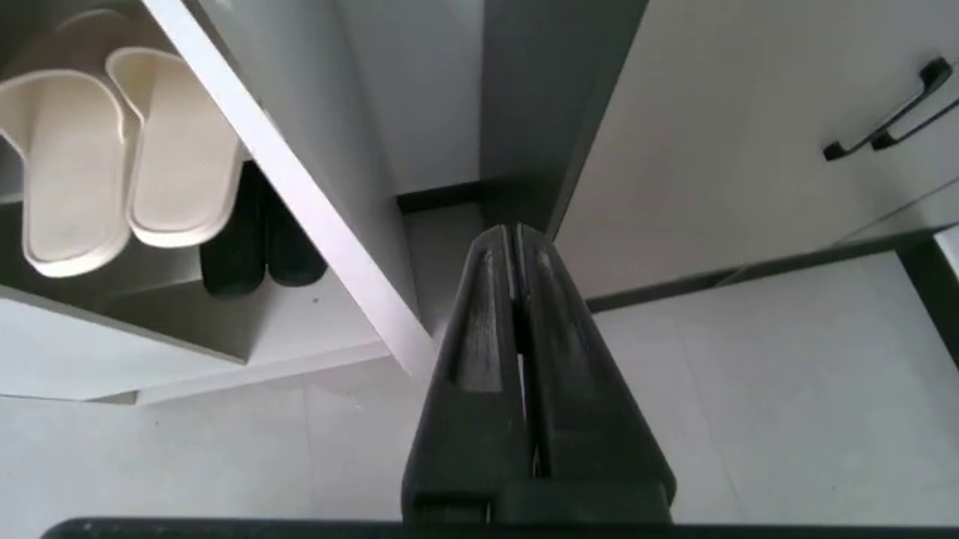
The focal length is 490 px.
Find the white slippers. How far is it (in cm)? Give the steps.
Pixel: (171, 150)
Edge pixels: (166, 53), (196, 244)
Size in the image = √((196 - 166)² + (244 - 53)²) = 193 px
Actual size ≈ 14.8 cm
Distance = focal length × actual size / size in the image = 490 × 14.8 / 193 = 37.6 cm
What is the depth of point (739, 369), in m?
0.983
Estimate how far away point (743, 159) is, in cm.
42.7
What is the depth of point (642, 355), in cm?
98.8
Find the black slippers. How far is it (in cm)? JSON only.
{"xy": [264, 246], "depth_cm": 61.7}
